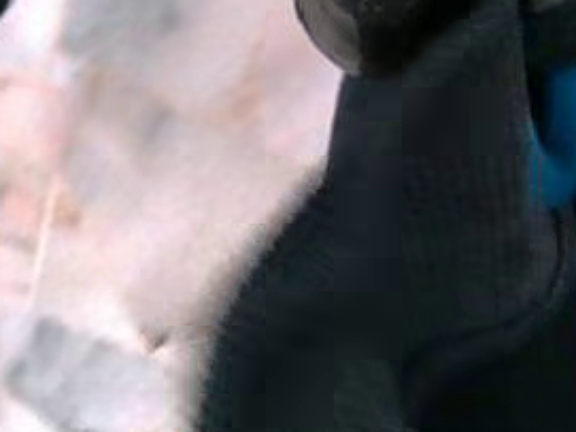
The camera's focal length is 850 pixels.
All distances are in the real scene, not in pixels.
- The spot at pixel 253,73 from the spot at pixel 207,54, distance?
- 1.9 inches
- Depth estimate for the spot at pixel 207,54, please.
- 32.4 inches
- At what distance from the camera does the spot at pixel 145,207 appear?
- 36.1 inches
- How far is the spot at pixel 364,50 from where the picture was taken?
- 3.0 inches
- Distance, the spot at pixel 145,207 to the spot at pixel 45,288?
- 6.6 inches
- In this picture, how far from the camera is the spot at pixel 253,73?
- 32.2 inches
